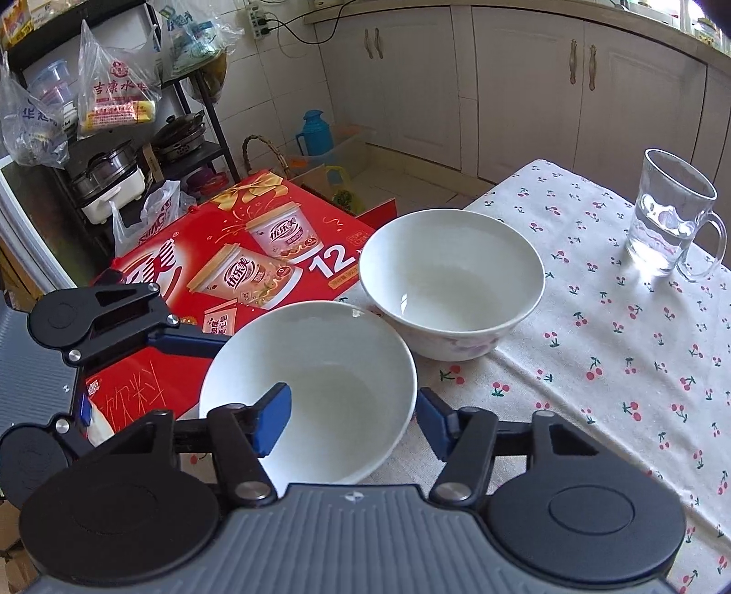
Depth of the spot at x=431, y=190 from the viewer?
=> 136.3 centimetres
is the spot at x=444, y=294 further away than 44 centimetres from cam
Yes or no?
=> no
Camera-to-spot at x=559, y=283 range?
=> 23.6 centimetres
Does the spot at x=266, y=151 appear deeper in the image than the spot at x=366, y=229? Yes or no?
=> yes
